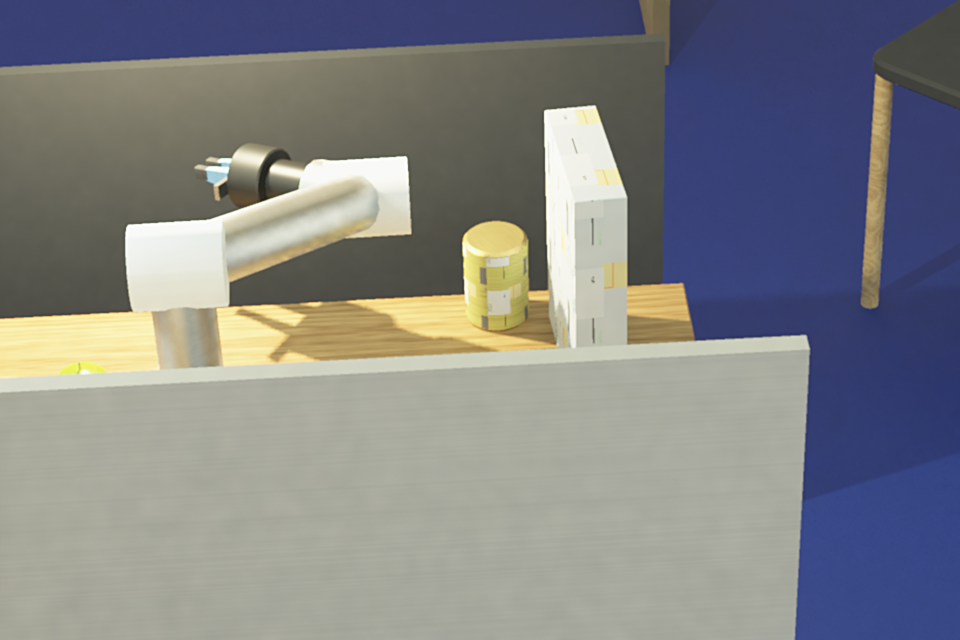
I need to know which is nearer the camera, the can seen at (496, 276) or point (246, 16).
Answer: the can seen at (496, 276)
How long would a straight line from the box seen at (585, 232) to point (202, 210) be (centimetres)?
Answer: 79 cm
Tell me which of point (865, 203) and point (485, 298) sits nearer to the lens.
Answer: point (485, 298)
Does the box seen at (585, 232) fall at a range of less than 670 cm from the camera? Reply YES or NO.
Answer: YES
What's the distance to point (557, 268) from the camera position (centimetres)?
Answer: 286 cm
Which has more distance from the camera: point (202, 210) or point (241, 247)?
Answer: point (202, 210)
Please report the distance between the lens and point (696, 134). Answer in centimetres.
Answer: 463 cm
